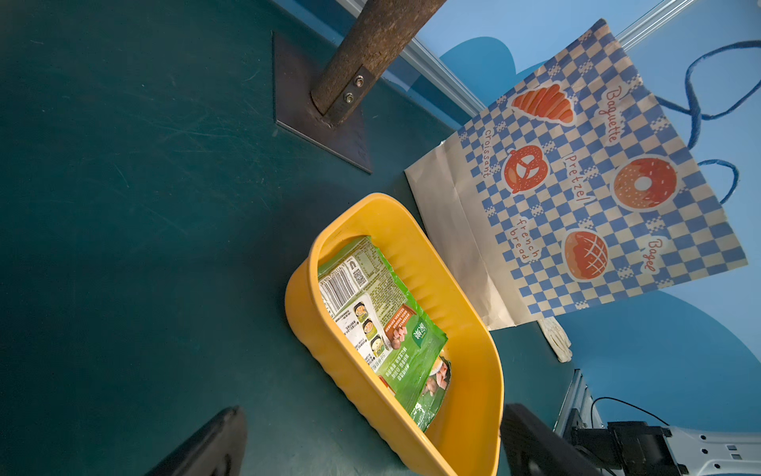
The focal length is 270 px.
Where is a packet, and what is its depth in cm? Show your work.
Pixel: (392, 333)
Edge pixels: (334, 256), (442, 395)
Apparent size = √((442 − 334)² + (395 − 256)²) = 176 px
Real size ≈ 17.5 cm
Depth = focal length × real size ÷ apparent size = 270 × 17.5 ÷ 176 = 26.8 cm
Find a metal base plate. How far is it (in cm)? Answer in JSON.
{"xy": [297, 114], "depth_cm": 29.0}
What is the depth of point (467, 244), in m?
0.365
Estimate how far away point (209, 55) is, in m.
0.243
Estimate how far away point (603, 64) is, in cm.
26.9
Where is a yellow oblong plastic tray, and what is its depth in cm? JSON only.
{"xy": [458, 447], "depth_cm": 25.0}
